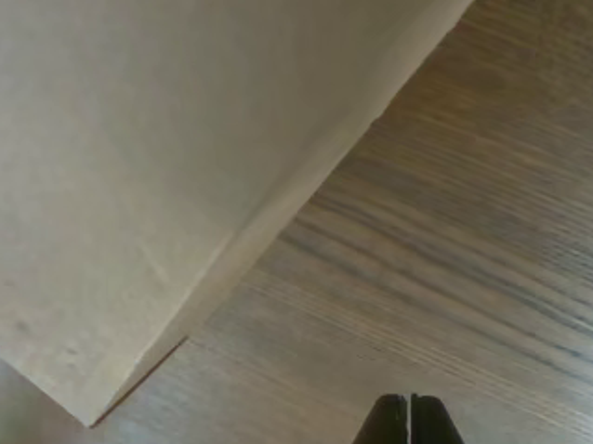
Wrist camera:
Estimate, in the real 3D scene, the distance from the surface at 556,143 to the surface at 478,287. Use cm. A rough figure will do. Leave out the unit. 6
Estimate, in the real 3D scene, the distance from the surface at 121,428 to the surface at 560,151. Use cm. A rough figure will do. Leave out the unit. 26
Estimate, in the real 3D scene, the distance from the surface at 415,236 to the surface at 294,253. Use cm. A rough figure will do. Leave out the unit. 5
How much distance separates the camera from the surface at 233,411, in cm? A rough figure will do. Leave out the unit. 29
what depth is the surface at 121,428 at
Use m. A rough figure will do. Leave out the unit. 0.33
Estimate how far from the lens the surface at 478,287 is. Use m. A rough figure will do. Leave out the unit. 0.21
